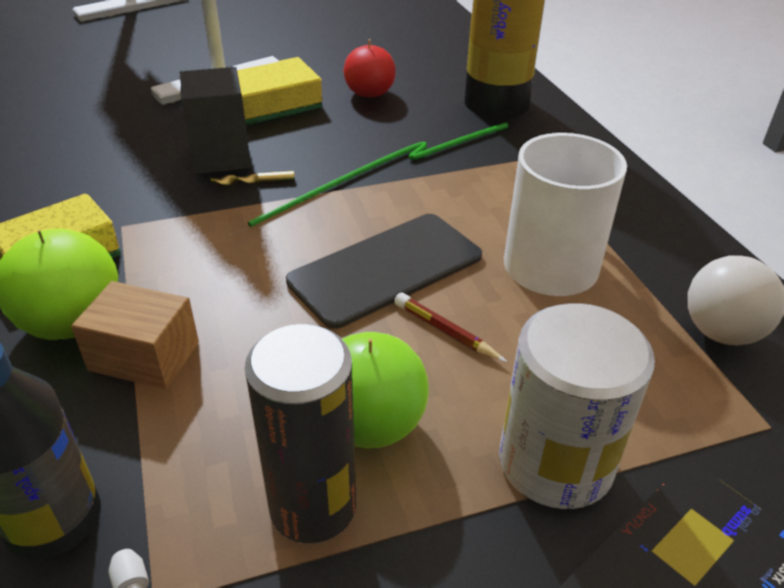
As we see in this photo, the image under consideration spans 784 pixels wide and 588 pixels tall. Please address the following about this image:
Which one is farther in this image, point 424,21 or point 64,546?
point 424,21

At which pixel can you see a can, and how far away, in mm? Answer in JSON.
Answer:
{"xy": [572, 403], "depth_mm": 388}

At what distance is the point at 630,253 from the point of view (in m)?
0.652

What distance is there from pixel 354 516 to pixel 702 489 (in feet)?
0.686

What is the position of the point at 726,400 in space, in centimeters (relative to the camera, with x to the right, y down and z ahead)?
(23.7, 7.5, 52.3)

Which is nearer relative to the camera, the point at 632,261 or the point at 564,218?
the point at 564,218

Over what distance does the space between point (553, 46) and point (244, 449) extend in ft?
8.196

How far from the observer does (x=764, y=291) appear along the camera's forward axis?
52.1 cm

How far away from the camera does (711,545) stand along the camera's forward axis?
413 millimetres

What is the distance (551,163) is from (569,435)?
28.1cm

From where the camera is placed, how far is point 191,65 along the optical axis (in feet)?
3.052

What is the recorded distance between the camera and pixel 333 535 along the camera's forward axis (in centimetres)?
43.1

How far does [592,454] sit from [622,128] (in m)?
1.983

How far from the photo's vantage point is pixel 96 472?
1.547 ft

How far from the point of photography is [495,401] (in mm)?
519

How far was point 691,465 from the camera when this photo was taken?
453 millimetres

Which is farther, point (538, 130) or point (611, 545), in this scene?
point (538, 130)

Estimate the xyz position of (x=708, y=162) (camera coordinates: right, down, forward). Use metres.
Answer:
(0.891, -0.371, 2.079)
